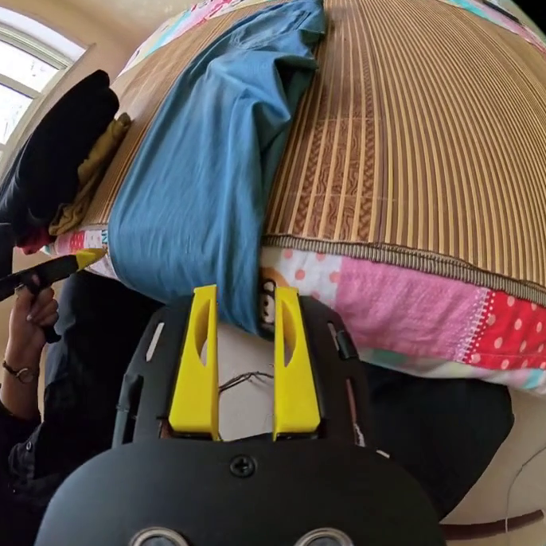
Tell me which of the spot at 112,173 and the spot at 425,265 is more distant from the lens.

The more distant is the spot at 112,173.

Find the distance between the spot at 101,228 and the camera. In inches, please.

Depth: 14.0 in.

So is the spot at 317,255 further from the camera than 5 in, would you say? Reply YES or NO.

YES

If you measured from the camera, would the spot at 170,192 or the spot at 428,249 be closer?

Going with the spot at 428,249.

